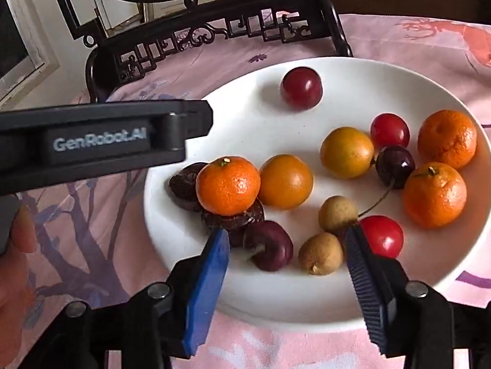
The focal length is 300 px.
Could you tell me whether the orange fruit at pixel (229,183) would fit into a gap 50 millimetres wide? (Y/N)
Answer:
Y.
Set the gripper width for the dark fruit at pixel (299,88): how wide is it in mm?
Answer:
Approximately 38 millimetres.
What is the depth value of the orange fruit at pixel (229,183) in mm?
Answer:
Approximately 166 millimetres.
